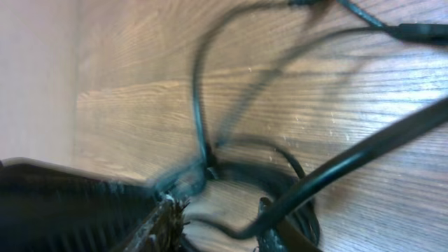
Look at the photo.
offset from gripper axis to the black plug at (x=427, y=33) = Right: 13.3 cm, up: 6.4 cm
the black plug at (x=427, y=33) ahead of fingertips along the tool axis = 8.7 cm
